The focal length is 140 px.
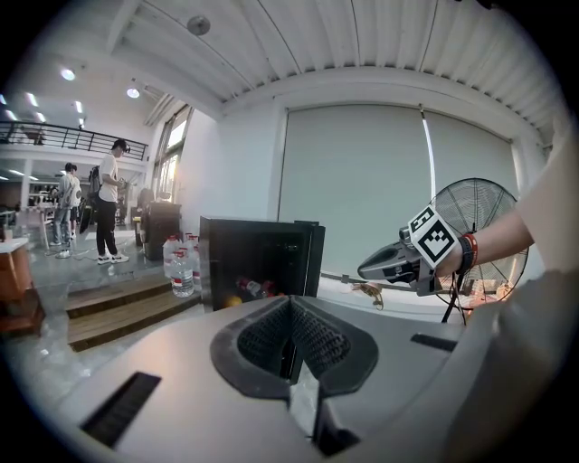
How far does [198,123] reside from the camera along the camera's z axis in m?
2.243

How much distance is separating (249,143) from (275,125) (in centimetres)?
43.8

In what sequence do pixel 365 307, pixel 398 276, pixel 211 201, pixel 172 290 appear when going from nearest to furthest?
1. pixel 398 276
2. pixel 365 307
3. pixel 172 290
4. pixel 211 201

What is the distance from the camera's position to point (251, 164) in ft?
5.524

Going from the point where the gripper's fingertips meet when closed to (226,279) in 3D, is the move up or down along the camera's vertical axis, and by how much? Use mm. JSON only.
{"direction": "down", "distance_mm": 223}

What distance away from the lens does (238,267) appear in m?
0.712

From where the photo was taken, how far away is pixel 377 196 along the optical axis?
1342 millimetres

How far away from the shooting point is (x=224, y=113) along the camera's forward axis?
186.9 cm

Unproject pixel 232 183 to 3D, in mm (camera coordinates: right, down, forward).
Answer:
(-781, -641, 1821)

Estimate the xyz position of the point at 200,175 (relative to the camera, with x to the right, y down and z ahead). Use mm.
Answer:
(-1597, -956, 2167)

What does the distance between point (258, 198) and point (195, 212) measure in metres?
1.465

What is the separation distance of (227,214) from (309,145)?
58.35 inches

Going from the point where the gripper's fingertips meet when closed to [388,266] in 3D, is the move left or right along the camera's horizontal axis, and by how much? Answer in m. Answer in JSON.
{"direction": "right", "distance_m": 0.180}

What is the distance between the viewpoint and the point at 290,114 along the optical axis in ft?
5.498

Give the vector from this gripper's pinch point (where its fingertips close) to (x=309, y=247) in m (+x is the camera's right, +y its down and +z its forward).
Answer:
(0.082, 0.026, 0.448)

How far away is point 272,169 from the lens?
1595mm

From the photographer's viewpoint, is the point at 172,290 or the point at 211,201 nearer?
the point at 172,290

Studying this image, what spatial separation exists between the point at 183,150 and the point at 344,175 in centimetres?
348.7

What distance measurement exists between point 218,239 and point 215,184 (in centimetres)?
202.3

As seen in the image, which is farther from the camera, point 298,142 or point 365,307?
point 298,142

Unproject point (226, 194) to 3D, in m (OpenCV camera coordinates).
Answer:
(-0.899, -0.489, 1.883)

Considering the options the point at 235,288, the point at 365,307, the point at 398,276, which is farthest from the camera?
the point at 365,307

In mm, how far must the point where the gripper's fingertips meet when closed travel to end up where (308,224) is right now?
451

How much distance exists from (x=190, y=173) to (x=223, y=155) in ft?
3.453

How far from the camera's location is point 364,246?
56.25 inches

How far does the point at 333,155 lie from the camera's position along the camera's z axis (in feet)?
4.926
